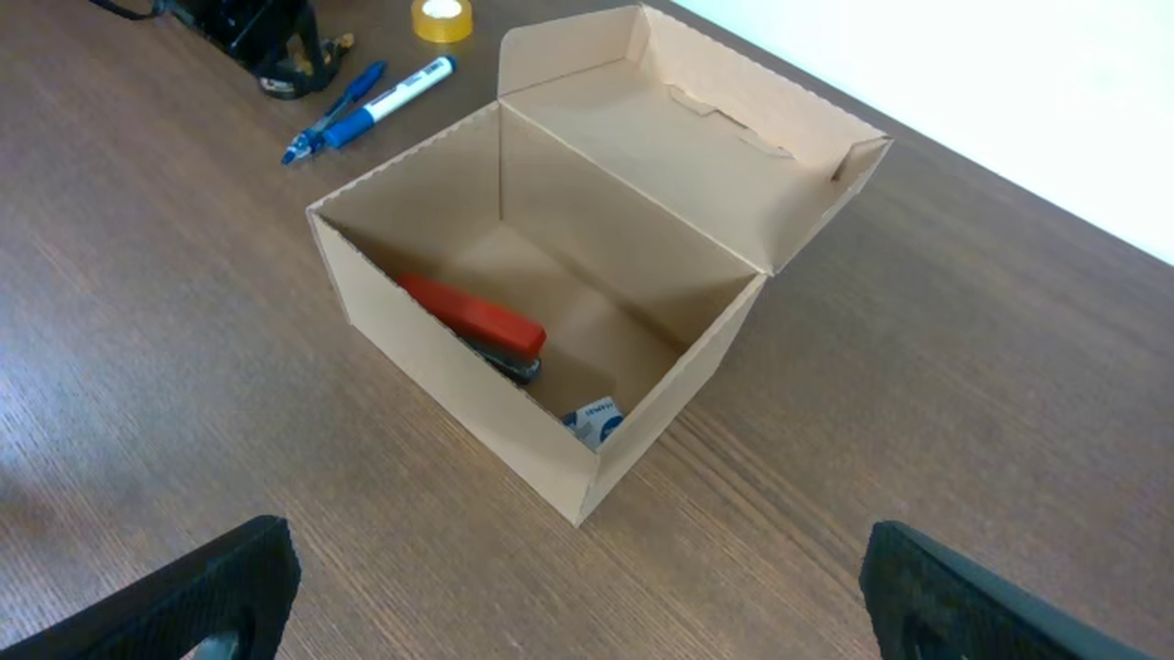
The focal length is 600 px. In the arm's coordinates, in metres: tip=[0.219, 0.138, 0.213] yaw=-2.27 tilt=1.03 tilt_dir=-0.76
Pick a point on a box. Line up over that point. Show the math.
Box: pixel (617, 198)
Going straight down, the gripper lands: below the picture
Offset right in the picture ≈ 0.032 m
Offset up in the picture ≈ 0.228 m
Picture right, in the arm's axes = (cos(yaw), sin(yaw)) = (cos(-2.27), sin(-2.27)) = (-0.644, -0.765)
Picture up, in the arm's axes = (-sin(yaw), cos(yaw)) = (0.765, -0.644)
Move = offset right × picture right + offset up × picture up = 0.032 × (-0.644, -0.765) + 0.228 × (0.765, -0.644) = (0.154, -0.171) m
Goal = tip + move = (0.219, 0.138) + (0.154, -0.171) = (0.373, -0.033) m
Distance to move = √(0.154² + (-0.171)²) = 0.230 m
Lined up before the move (within 0.02 m)? 0.230 ≥ 0.02, so no
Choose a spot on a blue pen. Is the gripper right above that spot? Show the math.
Blue pen: pixel (307, 143)
Going straight down, the gripper lands: below the picture
Offset right in the picture ≈ -0.192 m
Offset up in the picture ≈ 0.343 m
Picture right, in the arm's axes = (cos(yaw), sin(yaw)) = (cos(-2.27), sin(-2.27)) = (-0.644, -0.765)
Picture up, in the arm's axes = (-sin(yaw), cos(yaw)) = (0.765, -0.644)
Move = offset right × picture right + offset up × picture up = -0.192 × (-0.644, -0.765) + 0.343 × (0.765, -0.644) = (0.386, -0.074) m
Goal = tip + move = (0.219, 0.138) + (0.386, -0.074) = (0.605, 0.064) m
Distance to move = √(0.386² + (-0.074)²) = 0.393 m
Lined up (within 0.02 m)? 0.393 ≥ 0.02, so no
